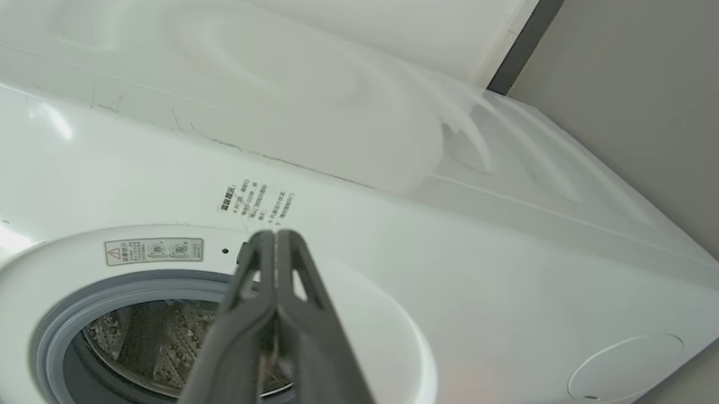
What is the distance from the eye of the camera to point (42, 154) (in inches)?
10.35

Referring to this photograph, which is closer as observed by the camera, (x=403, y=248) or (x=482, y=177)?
(x=403, y=248)

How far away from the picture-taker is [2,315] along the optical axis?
0.352m

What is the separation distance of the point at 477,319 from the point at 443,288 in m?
0.055

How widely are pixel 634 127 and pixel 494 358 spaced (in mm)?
429

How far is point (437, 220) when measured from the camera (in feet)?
1.132

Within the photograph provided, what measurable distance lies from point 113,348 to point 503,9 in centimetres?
90.3

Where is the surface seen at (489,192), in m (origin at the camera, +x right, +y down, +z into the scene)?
(0.111, -0.008, 0.416)

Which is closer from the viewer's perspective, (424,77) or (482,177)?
(482,177)

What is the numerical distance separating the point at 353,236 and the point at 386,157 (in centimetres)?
8.0

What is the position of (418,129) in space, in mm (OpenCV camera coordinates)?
(59, -75, 490)

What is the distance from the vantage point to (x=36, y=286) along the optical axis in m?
0.341

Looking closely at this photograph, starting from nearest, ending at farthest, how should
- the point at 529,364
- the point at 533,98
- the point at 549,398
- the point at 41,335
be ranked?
the point at 41,335 < the point at 529,364 < the point at 549,398 < the point at 533,98

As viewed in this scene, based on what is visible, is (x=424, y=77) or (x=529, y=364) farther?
(x=424, y=77)

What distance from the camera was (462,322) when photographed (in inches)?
16.29

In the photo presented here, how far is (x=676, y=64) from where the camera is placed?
2.165 feet

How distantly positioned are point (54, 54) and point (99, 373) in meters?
0.419

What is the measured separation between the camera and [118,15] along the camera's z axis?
0.409 metres

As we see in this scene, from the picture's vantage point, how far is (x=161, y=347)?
0.734 metres

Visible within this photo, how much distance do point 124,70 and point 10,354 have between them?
317 millimetres

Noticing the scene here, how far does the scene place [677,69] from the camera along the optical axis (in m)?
0.655

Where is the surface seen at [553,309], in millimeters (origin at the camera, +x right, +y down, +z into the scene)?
(168, 95, 424)

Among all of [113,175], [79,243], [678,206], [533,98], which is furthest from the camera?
[533,98]
